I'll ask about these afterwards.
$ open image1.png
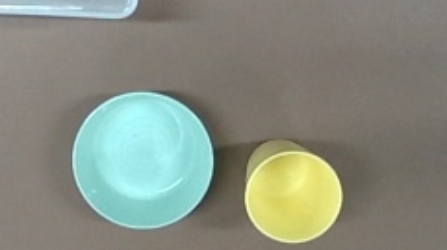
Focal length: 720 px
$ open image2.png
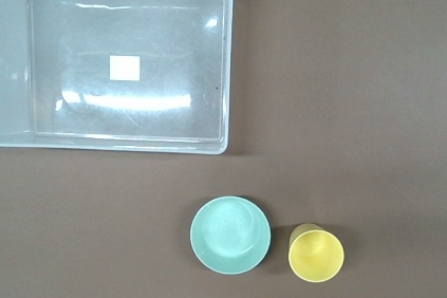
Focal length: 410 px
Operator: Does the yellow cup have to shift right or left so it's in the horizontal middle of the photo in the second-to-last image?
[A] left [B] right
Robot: [A] left
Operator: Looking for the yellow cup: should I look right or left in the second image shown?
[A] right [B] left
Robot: [A] right
